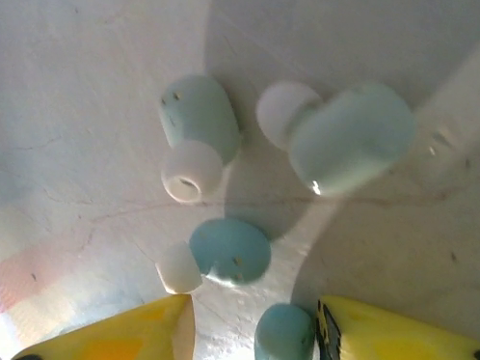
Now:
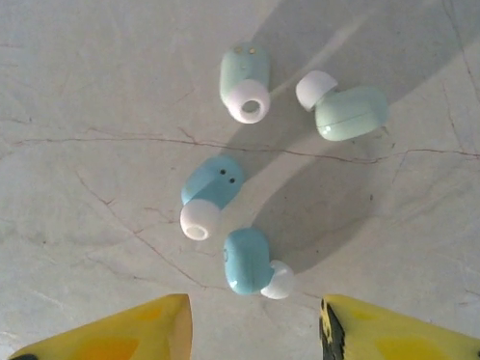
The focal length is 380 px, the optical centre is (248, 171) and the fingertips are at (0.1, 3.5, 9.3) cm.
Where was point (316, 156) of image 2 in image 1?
[342, 201]
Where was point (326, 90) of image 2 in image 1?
[289, 115]
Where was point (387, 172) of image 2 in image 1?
[472, 212]
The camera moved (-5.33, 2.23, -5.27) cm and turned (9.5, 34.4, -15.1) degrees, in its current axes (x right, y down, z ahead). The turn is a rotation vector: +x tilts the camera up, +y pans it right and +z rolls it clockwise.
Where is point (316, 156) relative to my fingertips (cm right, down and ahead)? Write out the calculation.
Match in image 1: (342, 201)
Lens distortion: small
Without the rotation = (342, 201) rotated by (-9.5, -34.4, 15.1) degrees = (86, 263)
Shift in x = 86 - 316 = -230 px
Pixels from centre = 86 - 248 = -162 px
Depth = (focal length * move right - pixels from centre * move ahead) / shift = (380 * (-5.33) - (-162) * (-5.27)) / (-230) = (-2025.4 - 853.74) / (-230) = -2879.14 / (-230) = 12.5 cm
Right of the camera = (x - centre x) * depth / focal length = (316 - 248) * 12.5 / 380 = 2.2 cm
Down from the camera = (y - centre y) * depth / focal length = (156 - 171) * 12.5 / 380 = -0.5 cm
From the fingertips = (right, down, depth) - fingertips = (2.2, -0.5, 12.5) - (0.1, 3.5, 9.3) = (2.1, -4.0, 3.2) cm
Between the fingers? no
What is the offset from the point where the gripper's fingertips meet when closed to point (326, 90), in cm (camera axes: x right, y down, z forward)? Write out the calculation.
Match in image 1: (289, 115)
Lens distortion: small
Without the rotation = (289, 115) rotated by (-9.5, -34.4, 15.1) degrees = (54, 158)
Shift in x = 54 - 326 = -272 px
Pixels from centre = 54 - 248 = -194 px
Depth = (focal length * move right - pixels from centre * move ahead) / shift = (380 * (-5.33) - (-194) * (-5.27)) / (-272) = (-2025.4 - 1022.38) / (-272) = -3047.78 / (-272) = 11.2 cm
Right of the camera = (x - centre x) * depth / focal length = (326 - 248) * 11.2 / 380 = 2.3 cm
Down from the camera = (y - centre y) * depth / focal length = (90 - 171) * 11.2 / 380 = -2.4 cm
From the fingertips = (right, down, depth) - fingertips = (2.3, -2.4, 11.2) - (0.1, 3.5, 9.3) = (2.2, -5.9, 1.9) cm
Between the fingers? no
